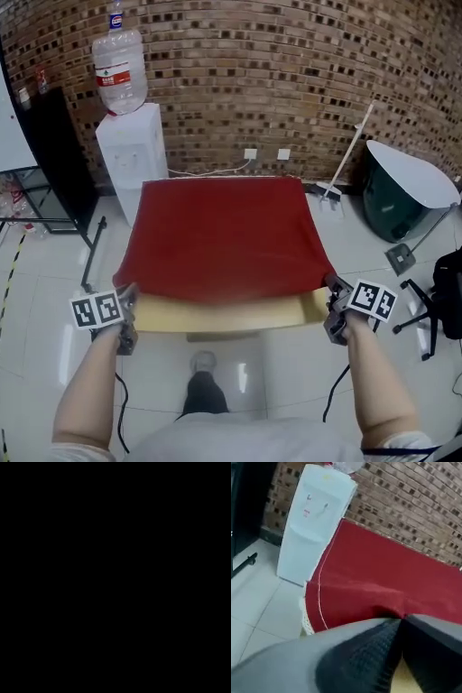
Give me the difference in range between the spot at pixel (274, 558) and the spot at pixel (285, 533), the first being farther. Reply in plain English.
Roughly 41.3 centimeters.
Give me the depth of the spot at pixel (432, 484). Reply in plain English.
Close to 91.3 centimeters.
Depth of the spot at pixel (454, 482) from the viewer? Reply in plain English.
I'd estimate 85.5 centimeters.
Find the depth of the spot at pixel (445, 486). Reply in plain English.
Roughly 89.6 centimeters.
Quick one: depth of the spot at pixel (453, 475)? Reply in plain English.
Its depth is about 82.2 centimeters.
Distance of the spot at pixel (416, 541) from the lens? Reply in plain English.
The spot at pixel (416, 541) sits about 126.0 centimeters away.
